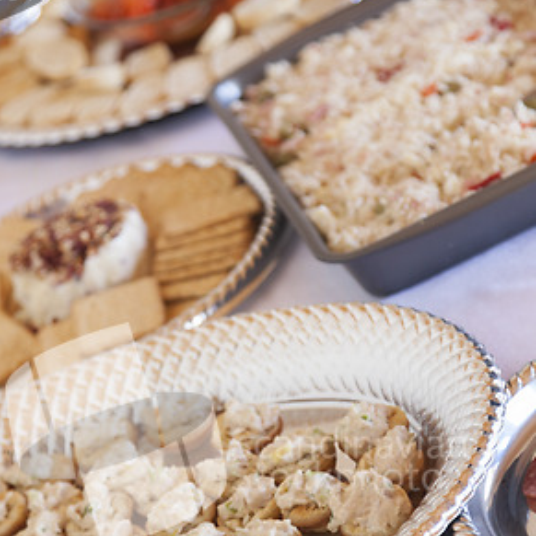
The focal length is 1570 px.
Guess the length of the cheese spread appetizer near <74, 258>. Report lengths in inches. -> From one end to the other, the cheese spread appetizer near <74, 258> is roughly 3.9 inches.
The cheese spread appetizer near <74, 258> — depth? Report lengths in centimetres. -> Looking through the camera, the cheese spread appetizer near <74, 258> is about 103.7 centimetres away.
